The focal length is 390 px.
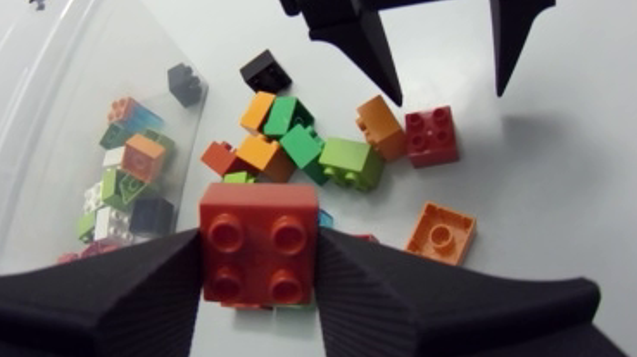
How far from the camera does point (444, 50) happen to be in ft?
0.91

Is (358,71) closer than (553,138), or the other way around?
(553,138)

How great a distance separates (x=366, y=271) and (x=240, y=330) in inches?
8.68

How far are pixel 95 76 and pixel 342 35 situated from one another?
0.577 ft

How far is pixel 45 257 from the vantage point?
195 mm

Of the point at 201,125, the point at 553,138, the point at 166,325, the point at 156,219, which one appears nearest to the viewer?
the point at 166,325

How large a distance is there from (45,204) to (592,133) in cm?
34.7

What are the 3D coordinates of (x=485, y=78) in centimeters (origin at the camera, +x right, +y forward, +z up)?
(12.2, 25.5, 6.7)

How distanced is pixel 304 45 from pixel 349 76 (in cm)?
6.5

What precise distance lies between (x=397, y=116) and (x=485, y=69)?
75 millimetres

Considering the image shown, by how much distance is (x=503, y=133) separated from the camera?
236mm

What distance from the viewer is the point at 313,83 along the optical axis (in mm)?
321

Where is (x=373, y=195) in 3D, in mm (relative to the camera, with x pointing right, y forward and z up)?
(37, 260, -12)

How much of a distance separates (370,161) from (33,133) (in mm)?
206

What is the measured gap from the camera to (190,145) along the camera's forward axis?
350mm

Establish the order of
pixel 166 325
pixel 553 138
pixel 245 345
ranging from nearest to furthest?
pixel 166 325 → pixel 553 138 → pixel 245 345

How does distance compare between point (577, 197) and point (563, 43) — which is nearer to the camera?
point (577, 197)

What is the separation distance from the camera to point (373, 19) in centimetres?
21.8

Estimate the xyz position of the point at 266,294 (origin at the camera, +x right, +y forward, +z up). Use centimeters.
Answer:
(-1.3, 9.8, -3.0)

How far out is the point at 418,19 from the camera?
300 mm

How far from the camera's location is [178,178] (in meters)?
0.33

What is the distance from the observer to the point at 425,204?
0.22m

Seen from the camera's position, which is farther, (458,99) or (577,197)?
(458,99)
